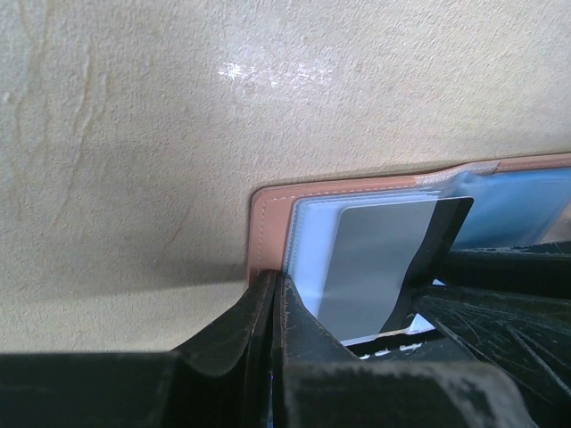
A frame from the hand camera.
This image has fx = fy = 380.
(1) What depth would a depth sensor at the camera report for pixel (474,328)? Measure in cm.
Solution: 14.8 cm
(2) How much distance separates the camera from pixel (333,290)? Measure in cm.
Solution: 15.8 cm
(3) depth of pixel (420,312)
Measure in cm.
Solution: 16.3 cm
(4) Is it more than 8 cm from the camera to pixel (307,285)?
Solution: Yep
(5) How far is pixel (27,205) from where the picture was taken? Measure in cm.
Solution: 10.0 cm
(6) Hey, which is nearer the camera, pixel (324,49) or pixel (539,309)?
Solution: Pixel (324,49)
